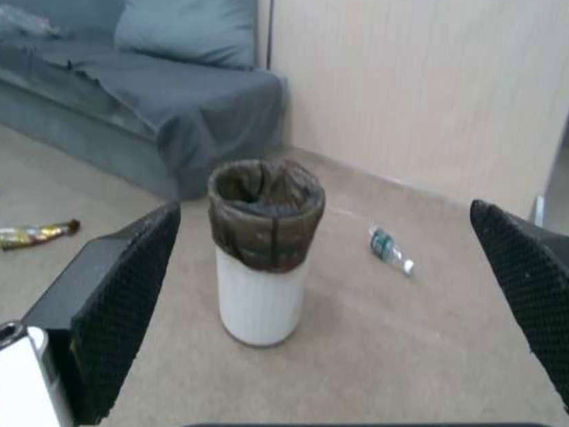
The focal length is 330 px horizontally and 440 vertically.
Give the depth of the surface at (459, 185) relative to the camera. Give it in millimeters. 1531 mm
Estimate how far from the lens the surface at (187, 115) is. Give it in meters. 1.129 m
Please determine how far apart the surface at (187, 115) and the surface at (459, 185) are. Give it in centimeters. 122.3 cm
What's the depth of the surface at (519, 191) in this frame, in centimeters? 141.5 cm
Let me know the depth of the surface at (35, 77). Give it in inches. 54.8 in
